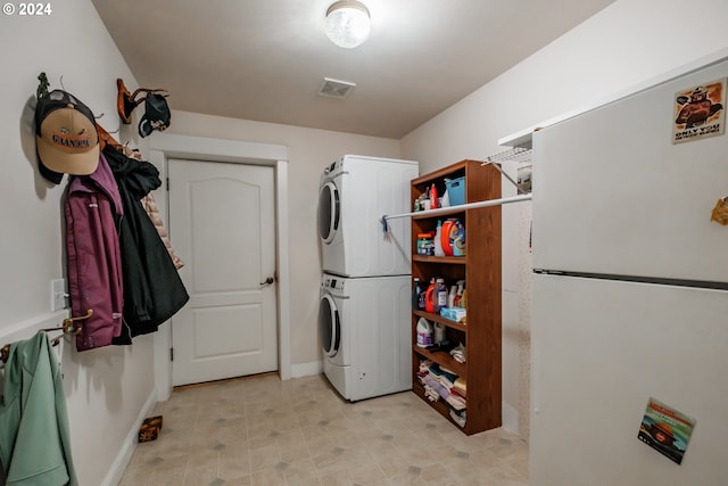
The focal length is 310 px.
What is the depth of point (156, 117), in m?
2.049
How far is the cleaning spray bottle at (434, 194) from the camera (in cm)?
244.3
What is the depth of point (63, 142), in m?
1.069
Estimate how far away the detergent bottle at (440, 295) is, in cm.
242.0
